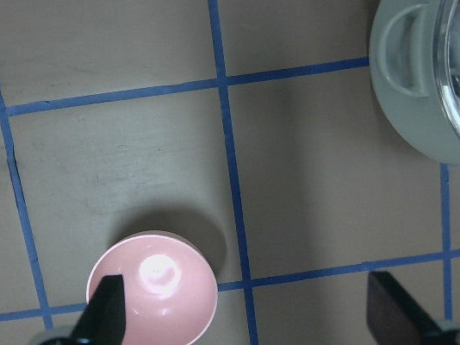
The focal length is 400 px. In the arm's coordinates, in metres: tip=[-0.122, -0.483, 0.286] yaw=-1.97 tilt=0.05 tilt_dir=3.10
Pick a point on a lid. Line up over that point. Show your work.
Lid: at (456, 2)
Going straight down, the gripper lands at: (218, 151)
Gap right in the picture: about 0.176 m
Gap up in the picture: about 0.136 m
Picture right, in the arm's axes = (cos(yaw), sin(yaw)) = (cos(-1.97), sin(-1.97)) = (-0.389, -0.921)
Picture up, in the arm's axes = (-sin(yaw), cos(yaw)) = (0.921, -0.389)
Move = gap right * picture right + gap up * picture up = 0.176 * (-0.389, -0.921) + 0.136 * (0.921, -0.389) = (0.057, -0.215) m
Target = tip + move = (-0.122, -0.483) + (0.057, -0.215) = (-0.065, -0.698) m
Distance to move = sqrt(0.057^2 + (-0.215)^2) = 0.222 m
Already lined up (within 0.02 m)? 0.222 >= 0.02, so no
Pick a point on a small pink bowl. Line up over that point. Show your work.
Small pink bowl: at (170, 282)
Going straight down, the gripper lands at: (218, 151)
Gap right in the picture: about -0.057 m
Gap up in the picture: about -0.150 m
Picture right, in the arm's axes = (cos(yaw), sin(yaw)) = (cos(-1.97), sin(-1.97)) = (-0.389, -0.921)
Picture up, in the arm's axes = (-sin(yaw), cos(yaw)) = (0.921, -0.389)
Move = gap right * picture right + gap up * picture up = -0.057 * (-0.389, -0.921) + (-0.150) * (0.921, -0.389) = (-0.116, 0.111) m
Target = tip + move = (-0.122, -0.483) + (-0.116, 0.111) = (-0.238, -0.372) m
Distance to move = sqrt((-0.116)^2 + 0.111^2) = 0.161 m
Already lined up (within 0.02 m)? 0.161 >= 0.02, so no
